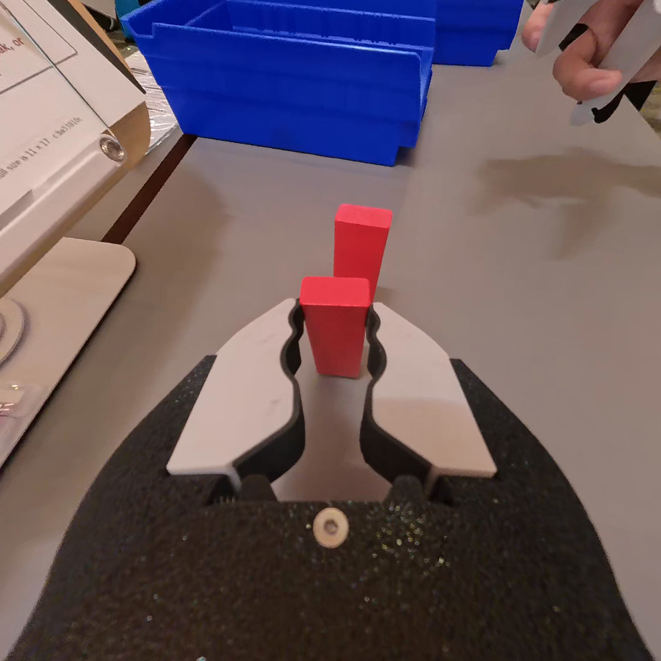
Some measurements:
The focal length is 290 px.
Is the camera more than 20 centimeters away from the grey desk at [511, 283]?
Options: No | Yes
Yes
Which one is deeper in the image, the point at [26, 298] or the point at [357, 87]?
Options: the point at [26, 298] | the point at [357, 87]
the point at [357, 87]
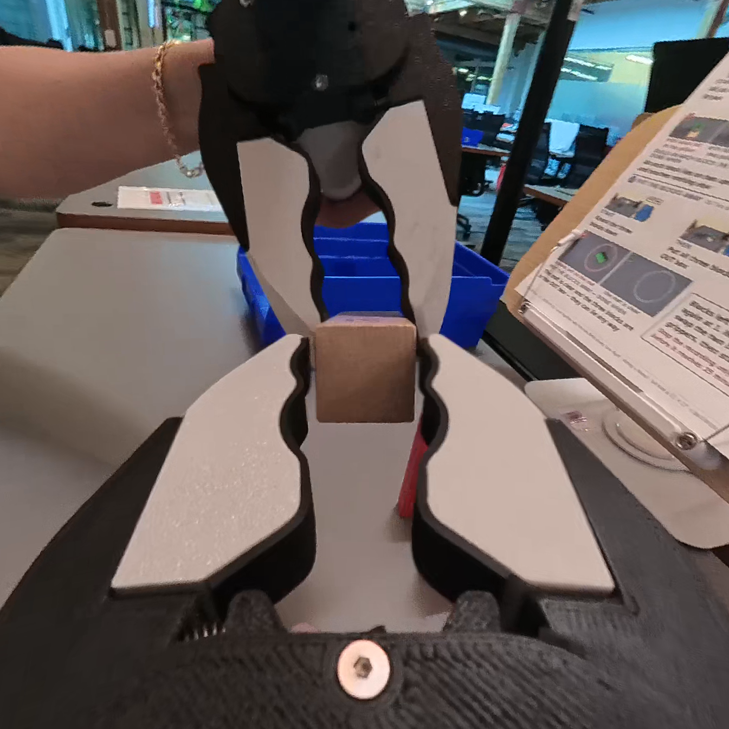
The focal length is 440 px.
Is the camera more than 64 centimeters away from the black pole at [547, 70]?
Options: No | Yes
Yes
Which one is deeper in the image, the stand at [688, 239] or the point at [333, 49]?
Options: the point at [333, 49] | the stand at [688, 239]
the stand at [688, 239]
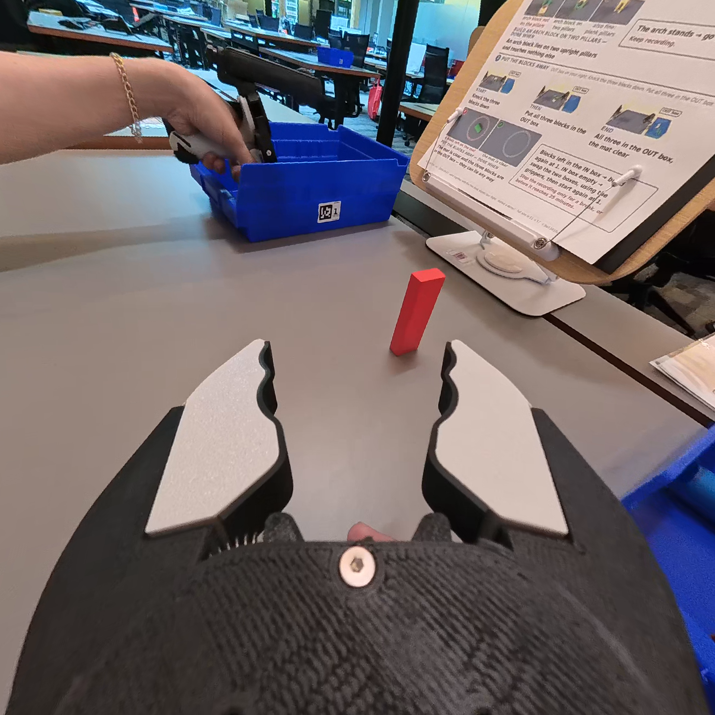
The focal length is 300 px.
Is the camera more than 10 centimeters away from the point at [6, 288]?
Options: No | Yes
Yes
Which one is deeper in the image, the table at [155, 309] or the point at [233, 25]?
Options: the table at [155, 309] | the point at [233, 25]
the point at [233, 25]
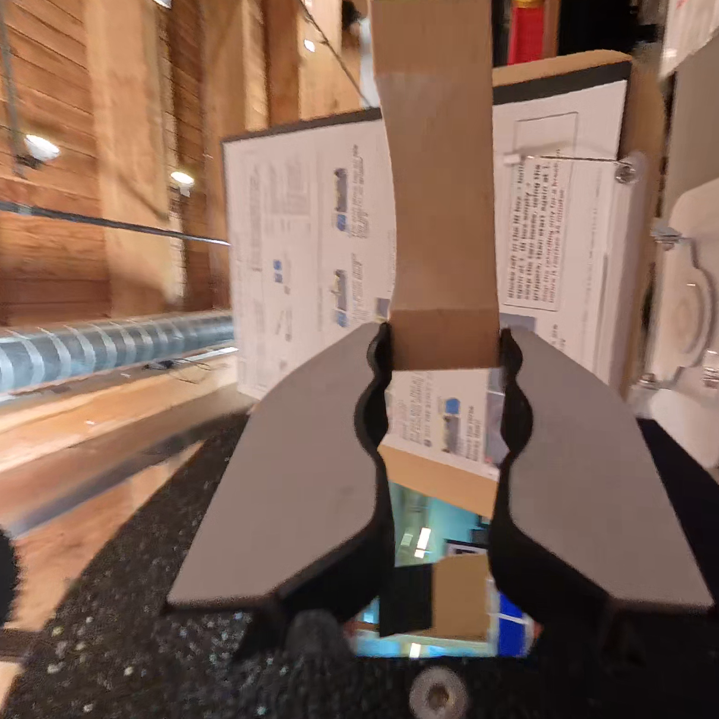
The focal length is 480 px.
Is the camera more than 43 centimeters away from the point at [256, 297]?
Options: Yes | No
Yes
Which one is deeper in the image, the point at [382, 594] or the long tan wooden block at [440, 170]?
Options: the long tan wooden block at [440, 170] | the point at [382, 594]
the point at [382, 594]
